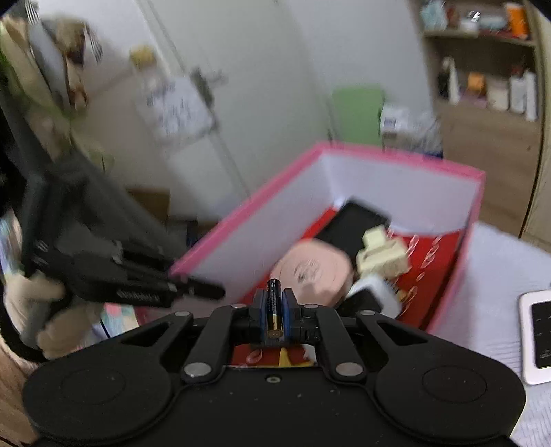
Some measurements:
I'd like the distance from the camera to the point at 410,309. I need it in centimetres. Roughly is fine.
20 centimetres
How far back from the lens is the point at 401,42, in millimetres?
863 millimetres
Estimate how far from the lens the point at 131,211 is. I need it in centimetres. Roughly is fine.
74 centimetres
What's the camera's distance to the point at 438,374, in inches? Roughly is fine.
2 inches
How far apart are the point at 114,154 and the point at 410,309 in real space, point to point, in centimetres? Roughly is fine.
112 centimetres
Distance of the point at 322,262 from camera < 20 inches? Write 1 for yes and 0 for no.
1
